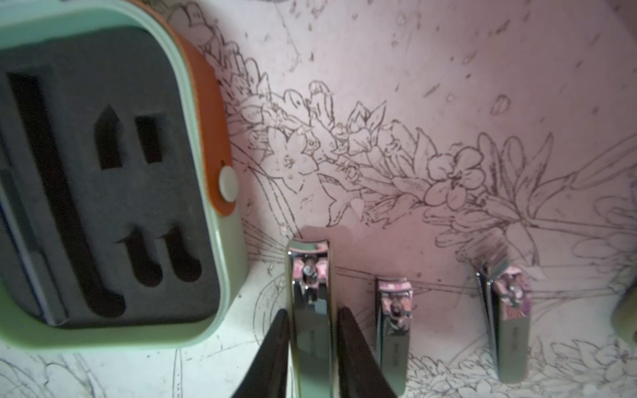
Prompt: Compared with the grey metal nail clipper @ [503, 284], does the black foam have more room between it and the photo's bottom edge?
Response: yes

Prompt: If the black foam is towed to the right on screen, is it being pulled toward the grey metal nail clipper?
Response: yes

Prompt: If the two objects switched spots, which would shift right in the camera's view, the grey metal nail clipper or the black foam?
Response: the black foam

